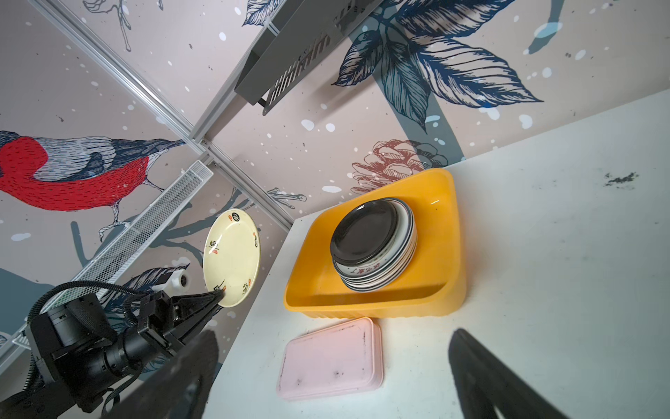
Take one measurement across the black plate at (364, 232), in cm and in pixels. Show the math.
True size ≈ 14.9 cm
Edges: (335, 260), (392, 204)
Size in the image = √((392 - 335)² + (260 - 204)²) = 80 px
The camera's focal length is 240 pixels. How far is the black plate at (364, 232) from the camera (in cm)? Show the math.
Distance = focal length · true size / size in the image = 240 · 14.9 / 80 = 44.7 cm
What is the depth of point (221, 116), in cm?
66.6
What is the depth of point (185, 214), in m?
0.69
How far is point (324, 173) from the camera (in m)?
0.69
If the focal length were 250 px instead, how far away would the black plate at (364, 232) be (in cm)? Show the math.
Distance = focal length · true size / size in the image = 250 · 14.9 / 80 = 46.6 cm
